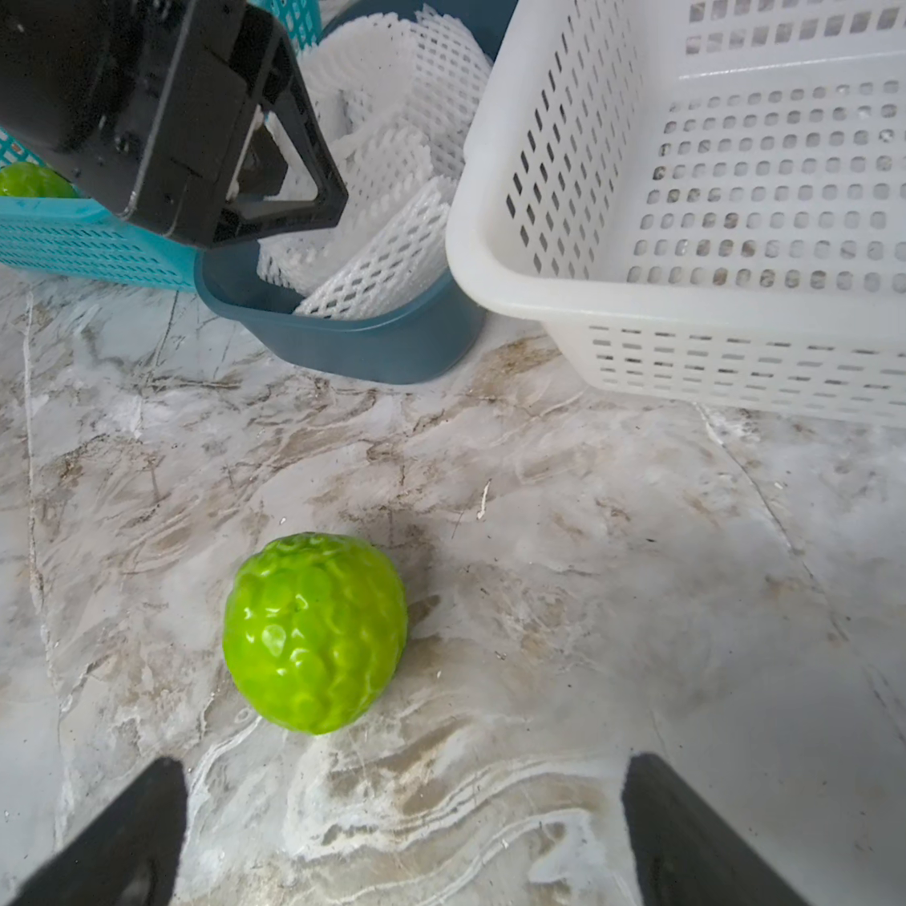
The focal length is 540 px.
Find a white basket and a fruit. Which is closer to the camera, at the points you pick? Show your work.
White basket: at (837, 208), depth ≈ 24.4 cm
Fruit: at (318, 599), depth ≈ 19.4 cm
Compare the depths: 19.4 < 24.4
Answer: fruit
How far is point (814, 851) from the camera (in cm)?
17.1
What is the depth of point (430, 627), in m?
0.242
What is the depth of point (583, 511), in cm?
23.8
